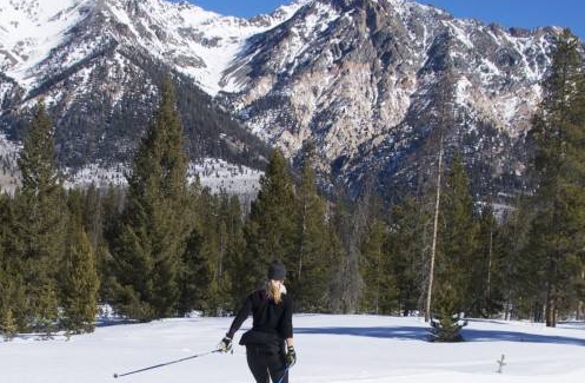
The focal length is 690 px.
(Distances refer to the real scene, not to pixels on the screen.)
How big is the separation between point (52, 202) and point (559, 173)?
28384 millimetres

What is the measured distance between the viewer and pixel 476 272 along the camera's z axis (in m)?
45.8

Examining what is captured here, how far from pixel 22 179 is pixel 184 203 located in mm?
9283

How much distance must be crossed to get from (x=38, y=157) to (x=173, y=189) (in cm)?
783

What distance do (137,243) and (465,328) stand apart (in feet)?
65.6

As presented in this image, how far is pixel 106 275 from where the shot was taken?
1991 inches

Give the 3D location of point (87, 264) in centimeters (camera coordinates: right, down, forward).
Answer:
(-946, 347, 3285)

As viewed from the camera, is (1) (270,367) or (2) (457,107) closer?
(1) (270,367)

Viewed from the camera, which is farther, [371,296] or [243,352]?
[371,296]

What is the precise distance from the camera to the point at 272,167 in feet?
143

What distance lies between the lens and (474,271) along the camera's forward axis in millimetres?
45378

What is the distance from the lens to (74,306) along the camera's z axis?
32.1 m

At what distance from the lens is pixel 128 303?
39297 mm

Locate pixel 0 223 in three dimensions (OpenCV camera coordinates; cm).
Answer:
(-1868, 220, 4634)

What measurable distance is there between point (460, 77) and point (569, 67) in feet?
17.0

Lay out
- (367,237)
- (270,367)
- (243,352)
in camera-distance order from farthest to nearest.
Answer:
1. (367,237)
2. (243,352)
3. (270,367)

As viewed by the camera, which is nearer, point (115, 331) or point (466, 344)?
point (466, 344)

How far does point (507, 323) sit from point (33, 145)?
28.7m

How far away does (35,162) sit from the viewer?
41966mm

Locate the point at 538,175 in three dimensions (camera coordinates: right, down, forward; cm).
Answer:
(1202, -82, 3283)

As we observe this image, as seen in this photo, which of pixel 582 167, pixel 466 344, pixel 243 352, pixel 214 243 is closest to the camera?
pixel 243 352

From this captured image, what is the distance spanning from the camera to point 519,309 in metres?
51.9

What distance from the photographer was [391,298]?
162 feet
